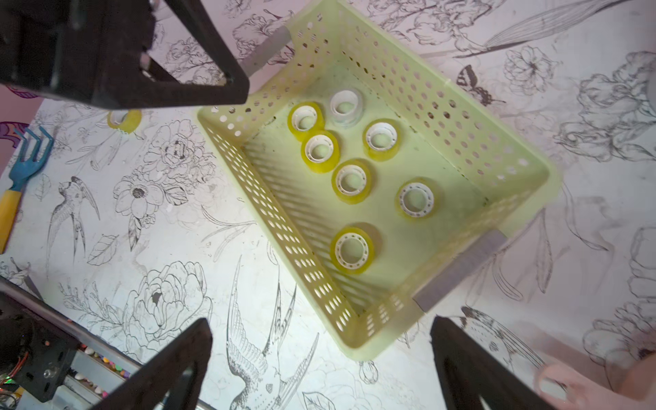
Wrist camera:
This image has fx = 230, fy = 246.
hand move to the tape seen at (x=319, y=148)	6 mm to the left, then 10 mm up, then 243 mm forward
